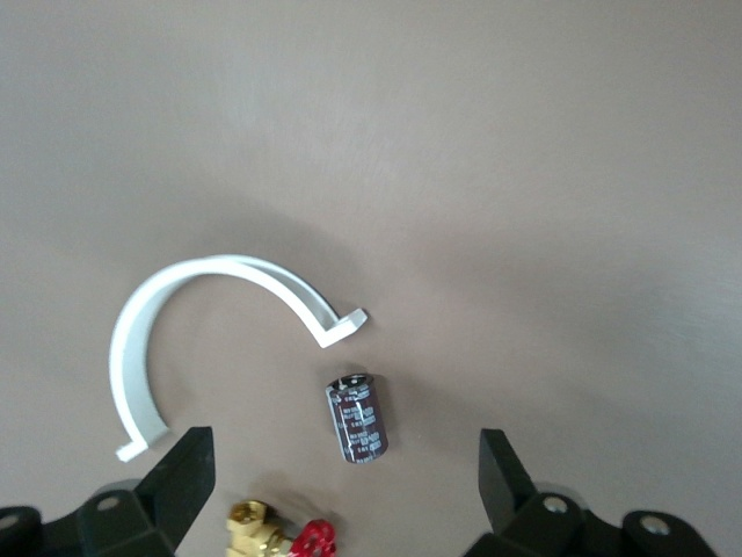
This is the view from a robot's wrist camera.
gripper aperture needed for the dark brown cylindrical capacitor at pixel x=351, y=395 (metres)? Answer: around 0.029 m
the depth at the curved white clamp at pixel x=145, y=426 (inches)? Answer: around 12.1 in
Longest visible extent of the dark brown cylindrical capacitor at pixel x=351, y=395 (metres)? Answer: around 0.051 m
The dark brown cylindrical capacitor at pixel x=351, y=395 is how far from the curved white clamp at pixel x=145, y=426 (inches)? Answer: around 6.1 in
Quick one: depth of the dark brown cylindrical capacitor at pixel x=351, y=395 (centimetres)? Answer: around 26.4 cm
